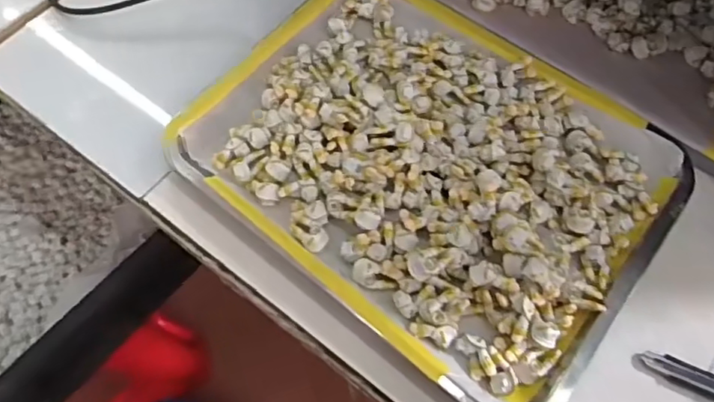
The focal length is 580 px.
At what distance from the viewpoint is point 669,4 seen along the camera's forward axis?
0.47m

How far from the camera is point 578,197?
0.41 meters

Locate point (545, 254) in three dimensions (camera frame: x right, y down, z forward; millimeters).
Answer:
(128, 36, 386)

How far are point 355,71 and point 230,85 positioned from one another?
10.4 cm

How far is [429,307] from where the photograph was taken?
1.256ft

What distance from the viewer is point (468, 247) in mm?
399

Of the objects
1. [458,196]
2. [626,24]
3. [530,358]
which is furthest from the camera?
[626,24]

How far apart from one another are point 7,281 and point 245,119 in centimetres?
43.3

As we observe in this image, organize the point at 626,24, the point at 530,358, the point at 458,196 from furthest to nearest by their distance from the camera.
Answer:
the point at 626,24
the point at 458,196
the point at 530,358

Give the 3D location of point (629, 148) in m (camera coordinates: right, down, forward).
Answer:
(0.212, -0.041, 0.437)

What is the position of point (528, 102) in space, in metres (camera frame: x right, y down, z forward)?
(0.139, -0.080, 0.456)

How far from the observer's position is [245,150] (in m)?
0.46

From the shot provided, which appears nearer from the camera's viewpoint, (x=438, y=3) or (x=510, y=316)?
(x=510, y=316)

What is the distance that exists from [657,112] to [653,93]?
18mm

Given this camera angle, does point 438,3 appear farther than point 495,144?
Yes

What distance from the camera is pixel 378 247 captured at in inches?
16.22

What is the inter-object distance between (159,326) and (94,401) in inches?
5.77

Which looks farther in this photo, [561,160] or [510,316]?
[561,160]

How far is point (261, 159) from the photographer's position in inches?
17.73

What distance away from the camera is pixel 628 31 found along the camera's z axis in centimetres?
46.7

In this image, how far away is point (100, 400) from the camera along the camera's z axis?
97.4 cm

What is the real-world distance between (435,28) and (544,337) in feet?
0.91

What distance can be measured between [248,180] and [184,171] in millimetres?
50
